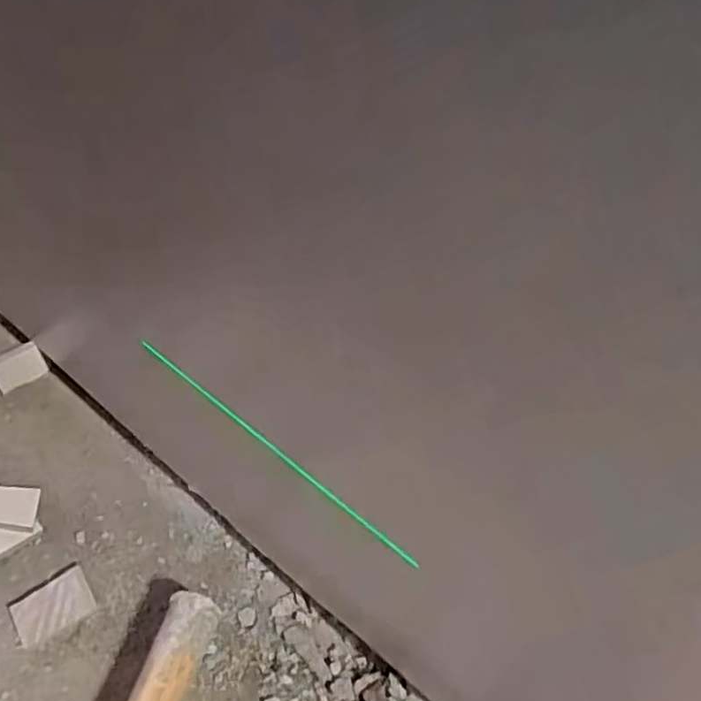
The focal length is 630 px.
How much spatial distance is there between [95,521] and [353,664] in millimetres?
207

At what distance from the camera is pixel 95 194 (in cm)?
36.6

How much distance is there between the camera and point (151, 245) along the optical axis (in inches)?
17.03

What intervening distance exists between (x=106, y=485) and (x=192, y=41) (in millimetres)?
359

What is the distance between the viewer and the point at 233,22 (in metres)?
0.20

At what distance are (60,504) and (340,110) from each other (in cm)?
34.5

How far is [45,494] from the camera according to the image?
46.3 centimetres

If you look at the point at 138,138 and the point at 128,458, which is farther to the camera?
the point at 128,458

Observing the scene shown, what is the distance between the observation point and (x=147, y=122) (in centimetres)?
28.5

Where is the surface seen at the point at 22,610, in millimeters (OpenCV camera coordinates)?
(-217, 171, 405)

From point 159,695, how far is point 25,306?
302 millimetres

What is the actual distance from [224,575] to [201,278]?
0.22 metres

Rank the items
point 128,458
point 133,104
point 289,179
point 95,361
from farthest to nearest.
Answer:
point 95,361
point 128,458
point 289,179
point 133,104

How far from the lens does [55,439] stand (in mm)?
491

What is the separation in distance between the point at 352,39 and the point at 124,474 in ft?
1.16

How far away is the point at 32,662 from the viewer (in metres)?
0.39

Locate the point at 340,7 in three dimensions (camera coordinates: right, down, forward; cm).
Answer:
(-0.4, -12.4, 22.6)

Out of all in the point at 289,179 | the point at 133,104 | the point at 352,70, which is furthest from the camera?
the point at 289,179

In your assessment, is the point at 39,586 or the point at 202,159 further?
the point at 39,586

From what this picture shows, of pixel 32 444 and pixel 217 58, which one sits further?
pixel 32 444

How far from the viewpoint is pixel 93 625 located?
1.342 feet

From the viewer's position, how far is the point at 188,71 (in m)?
0.24

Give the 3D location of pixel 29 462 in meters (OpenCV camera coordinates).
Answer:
(-0.252, 0.088, 0.480)
